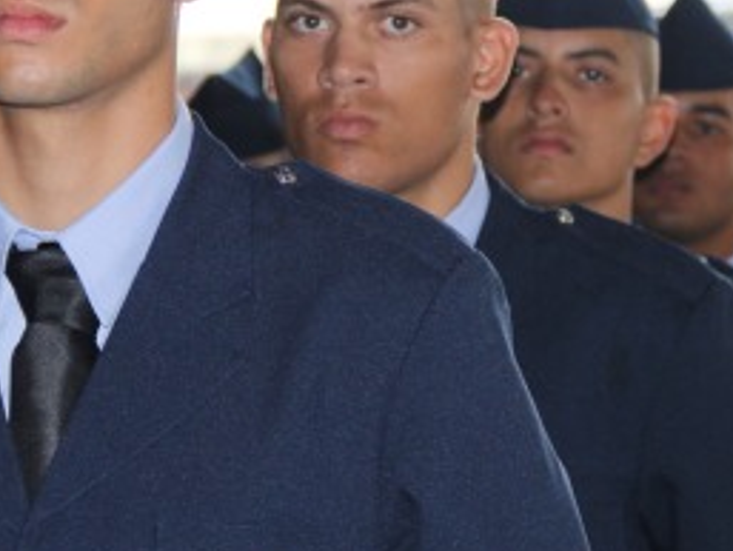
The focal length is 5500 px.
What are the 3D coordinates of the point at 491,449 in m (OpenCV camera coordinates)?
(0.10, 0.14, 4.34)

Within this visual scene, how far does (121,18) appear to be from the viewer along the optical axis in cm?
439

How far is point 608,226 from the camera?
289 inches

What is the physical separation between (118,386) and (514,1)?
192 inches

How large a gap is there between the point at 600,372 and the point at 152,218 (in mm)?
2672

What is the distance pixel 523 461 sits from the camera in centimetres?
436

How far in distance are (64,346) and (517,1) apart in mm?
4817

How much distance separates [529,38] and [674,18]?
2494mm

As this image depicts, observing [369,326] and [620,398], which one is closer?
[369,326]

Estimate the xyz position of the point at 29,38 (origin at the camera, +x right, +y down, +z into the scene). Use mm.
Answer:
(-263, -185, 4302)

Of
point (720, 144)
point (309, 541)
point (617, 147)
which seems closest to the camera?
point (309, 541)

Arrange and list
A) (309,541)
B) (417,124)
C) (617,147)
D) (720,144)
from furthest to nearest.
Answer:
(720,144) → (617,147) → (417,124) → (309,541)

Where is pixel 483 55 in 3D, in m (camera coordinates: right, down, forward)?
(0.15, -0.29, 7.25)

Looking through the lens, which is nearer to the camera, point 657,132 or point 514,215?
point 514,215

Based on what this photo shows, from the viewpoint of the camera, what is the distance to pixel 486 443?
14.2ft

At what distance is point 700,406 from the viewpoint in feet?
23.1

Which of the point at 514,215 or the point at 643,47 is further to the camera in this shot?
the point at 643,47

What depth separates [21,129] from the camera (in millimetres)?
4387

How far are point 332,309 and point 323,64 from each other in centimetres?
267

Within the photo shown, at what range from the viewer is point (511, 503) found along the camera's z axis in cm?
434

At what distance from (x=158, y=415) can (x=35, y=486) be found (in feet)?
0.36

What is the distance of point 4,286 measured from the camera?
14.5 feet

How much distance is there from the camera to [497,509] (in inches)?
170
